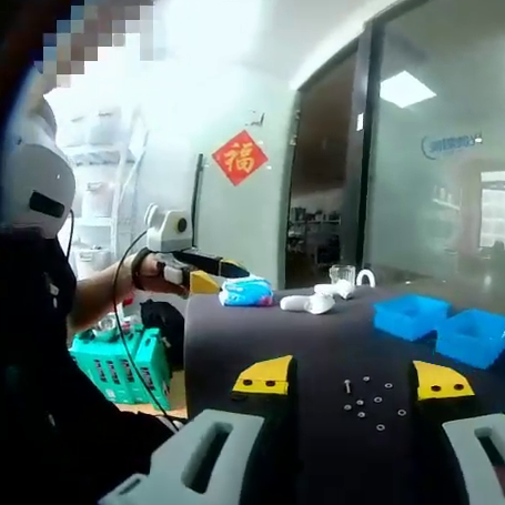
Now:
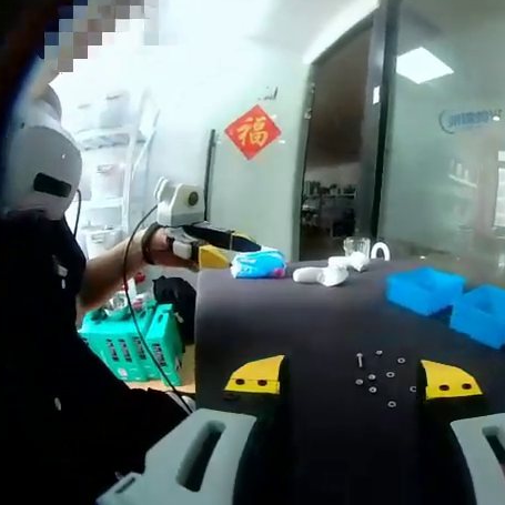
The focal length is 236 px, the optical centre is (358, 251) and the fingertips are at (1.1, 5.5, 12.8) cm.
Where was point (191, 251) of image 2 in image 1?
[182, 276]
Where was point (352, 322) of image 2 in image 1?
[339, 349]
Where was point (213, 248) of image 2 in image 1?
[204, 273]
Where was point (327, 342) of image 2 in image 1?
[315, 369]
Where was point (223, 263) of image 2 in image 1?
[213, 288]
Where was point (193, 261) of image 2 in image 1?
[184, 286]
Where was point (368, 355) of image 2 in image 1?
[356, 382]
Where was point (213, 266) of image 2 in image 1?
[203, 292]
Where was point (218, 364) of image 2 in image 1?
[207, 390]
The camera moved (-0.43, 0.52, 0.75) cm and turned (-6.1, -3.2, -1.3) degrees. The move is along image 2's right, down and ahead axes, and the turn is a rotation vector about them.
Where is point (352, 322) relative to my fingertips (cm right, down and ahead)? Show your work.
Match in image 1: (339, 349)
Lens distortion: small
Without the rotation = (339, 349) rotated by (6.1, 3.2, 1.3) degrees = (351, 320)
Parallax in y = 320 - 322 = -2 px, too small to triangulate
Depth ≈ 38.8 cm
Right of the camera ≈ -1.0 cm
Down from the camera ≈ 12.1 cm
From the fingertips = (right, down, depth) - fingertips = (-1.0, 12.1, 38.8) - (1.1, 5.5, 12.8) = (-2.1, 6.6, 26.0) cm
If I closed now, would that point be between the fingertips? no
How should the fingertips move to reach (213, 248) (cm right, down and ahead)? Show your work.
Match in image 1: (204, 273)
Lens distortion: too large to triangulate
Depth ≈ 26.1 cm
Right of the camera ≈ -18.6 cm
Down from the camera ≈ -0.4 cm
From the fingertips = (right, down, depth) - fingertips = (-18.6, -0.4, 26.1) - (1.1, 5.5, 12.8) = (-19.7, -5.9, 13.3) cm
If I closed now, would that point be between the fingertips? no
